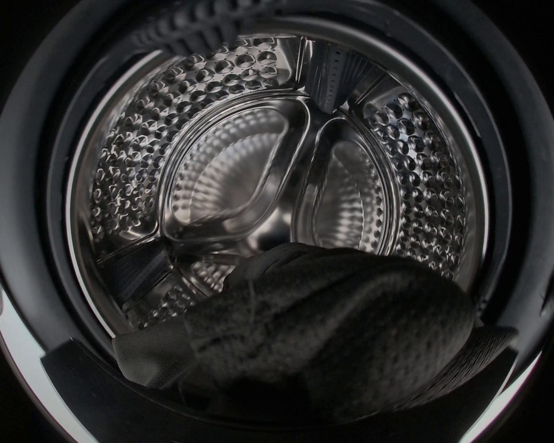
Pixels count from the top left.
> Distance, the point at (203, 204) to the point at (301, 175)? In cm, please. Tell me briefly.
I'd say 16.4 cm.
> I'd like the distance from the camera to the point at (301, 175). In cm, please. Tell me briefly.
Maybe 20.6 cm.
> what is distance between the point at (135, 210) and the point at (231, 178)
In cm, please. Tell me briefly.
About 16.7 cm apart.
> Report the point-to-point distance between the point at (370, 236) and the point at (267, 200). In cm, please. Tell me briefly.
It's about 18.9 cm.
